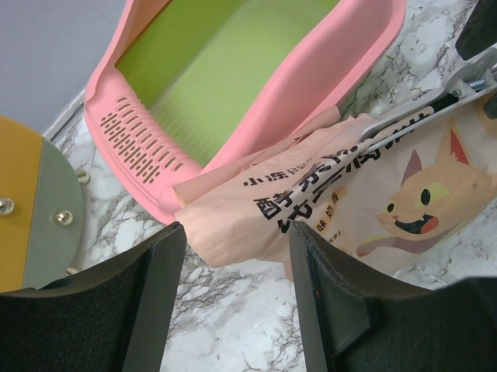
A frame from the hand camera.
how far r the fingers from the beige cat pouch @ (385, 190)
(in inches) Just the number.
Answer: 4.8
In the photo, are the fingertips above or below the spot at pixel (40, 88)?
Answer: below
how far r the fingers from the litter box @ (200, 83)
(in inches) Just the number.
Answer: 14.3
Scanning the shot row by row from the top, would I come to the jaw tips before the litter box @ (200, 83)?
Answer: no
